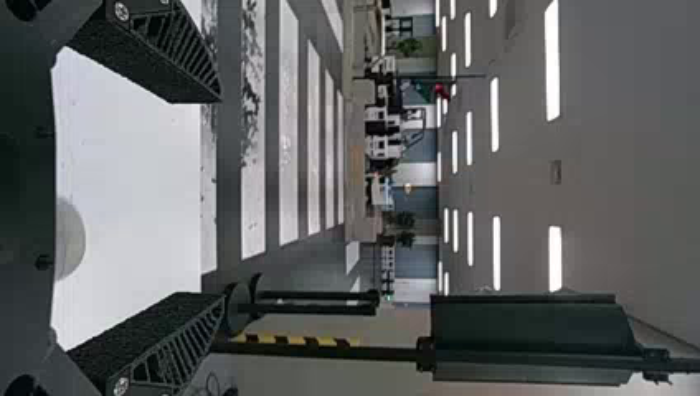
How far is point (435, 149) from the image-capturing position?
476.95 inches

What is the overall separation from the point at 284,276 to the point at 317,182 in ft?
5.125

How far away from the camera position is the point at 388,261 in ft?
42.503

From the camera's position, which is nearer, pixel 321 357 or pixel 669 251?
pixel 321 357

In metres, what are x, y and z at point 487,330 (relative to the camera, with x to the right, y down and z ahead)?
(0.505, 0.514, 1.363)

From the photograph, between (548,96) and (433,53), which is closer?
(548,96)

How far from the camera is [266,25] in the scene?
9.209 feet

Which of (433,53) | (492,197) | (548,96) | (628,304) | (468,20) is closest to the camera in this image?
(628,304)

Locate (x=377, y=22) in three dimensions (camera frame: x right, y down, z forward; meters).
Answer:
(0.575, -4.648, 9.517)

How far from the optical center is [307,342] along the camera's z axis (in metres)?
2.138

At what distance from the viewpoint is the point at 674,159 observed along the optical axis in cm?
215.9

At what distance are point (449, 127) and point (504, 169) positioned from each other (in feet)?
18.593

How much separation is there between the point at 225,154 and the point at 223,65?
536 millimetres

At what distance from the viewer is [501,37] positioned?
5.776m

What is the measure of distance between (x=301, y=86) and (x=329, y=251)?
7.868ft

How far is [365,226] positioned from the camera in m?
6.765

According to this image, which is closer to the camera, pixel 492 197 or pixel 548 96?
pixel 548 96

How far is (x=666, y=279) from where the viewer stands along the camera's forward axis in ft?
7.328

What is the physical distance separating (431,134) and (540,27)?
7947 millimetres

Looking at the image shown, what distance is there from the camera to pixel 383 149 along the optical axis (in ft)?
30.504

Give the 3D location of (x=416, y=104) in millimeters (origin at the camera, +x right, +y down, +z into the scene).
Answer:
(1961, -2943, 11493)

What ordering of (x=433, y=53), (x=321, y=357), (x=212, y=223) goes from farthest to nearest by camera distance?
(x=433, y=53)
(x=212, y=223)
(x=321, y=357)

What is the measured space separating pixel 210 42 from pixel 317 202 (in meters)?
2.687
